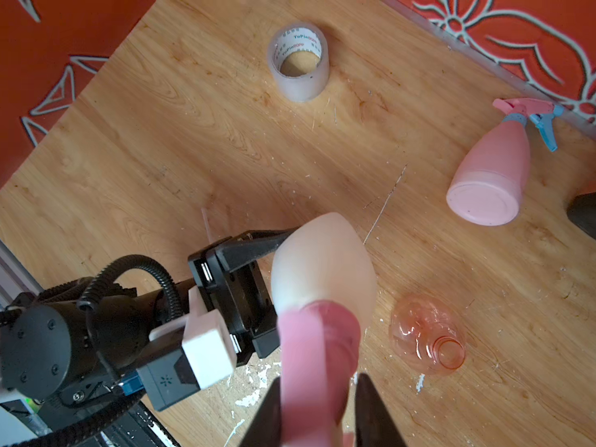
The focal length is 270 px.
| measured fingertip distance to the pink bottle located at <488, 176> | 314 mm |
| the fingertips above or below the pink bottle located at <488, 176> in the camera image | below |
